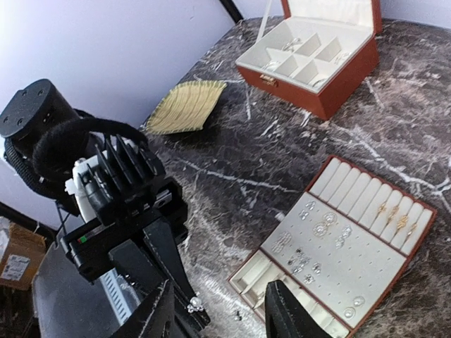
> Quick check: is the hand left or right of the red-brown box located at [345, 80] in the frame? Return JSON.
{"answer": "left"}
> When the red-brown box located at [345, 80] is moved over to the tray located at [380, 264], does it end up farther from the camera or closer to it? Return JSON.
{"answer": "closer"}
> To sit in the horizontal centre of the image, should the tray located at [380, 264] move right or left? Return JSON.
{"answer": "left"}
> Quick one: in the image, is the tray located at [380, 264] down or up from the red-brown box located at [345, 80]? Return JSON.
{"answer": "down"}
